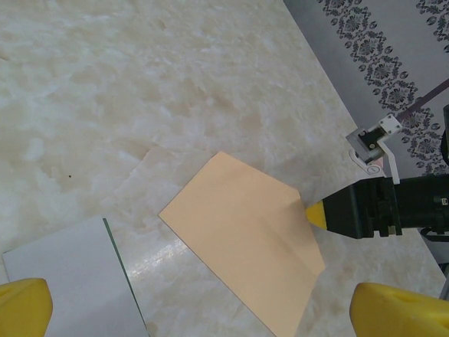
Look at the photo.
If an outpainting tool extended the scene outward past the envelope, away from the letter, which border would grow, right or left? right
If the letter were pushed directly away from the envelope, would it move to the left or right in the image? left
If the robot must leave behind whichever item appears nearer the top of the photo, which of the envelope or the letter does it take? the letter
Scanning this photo from bottom to top, which of the letter or the envelope do you reach last? the envelope
In 'the letter is ___ the camera than the envelope', which phrase, closer to or farther from, would make the sentence right? closer to
